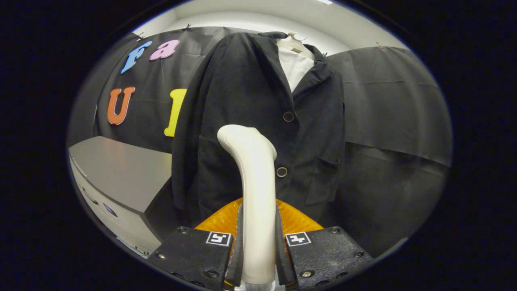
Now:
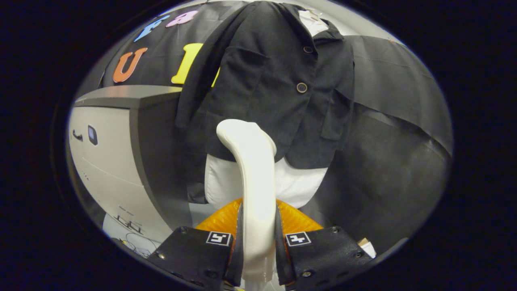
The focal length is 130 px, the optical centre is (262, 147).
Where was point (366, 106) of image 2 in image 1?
[360, 143]
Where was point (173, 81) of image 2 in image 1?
[165, 133]
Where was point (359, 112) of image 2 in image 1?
[353, 152]
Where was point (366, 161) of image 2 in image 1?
[363, 197]
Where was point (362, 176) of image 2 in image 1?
[360, 212]
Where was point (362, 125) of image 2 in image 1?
[357, 164]
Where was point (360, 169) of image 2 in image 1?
[357, 206]
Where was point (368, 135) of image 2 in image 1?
[363, 172]
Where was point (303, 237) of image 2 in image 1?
on the gripper
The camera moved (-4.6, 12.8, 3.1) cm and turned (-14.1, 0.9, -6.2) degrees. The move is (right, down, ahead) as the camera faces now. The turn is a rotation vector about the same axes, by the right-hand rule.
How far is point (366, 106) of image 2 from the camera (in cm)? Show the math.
Same point in image 1: (360, 143)
Lens distortion: too large to triangulate
Depth by eye ≈ 42.0 cm
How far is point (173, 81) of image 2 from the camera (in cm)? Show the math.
Same point in image 1: (165, 133)
Lens distortion: too large to triangulate
Depth by eye ≈ 48.2 cm
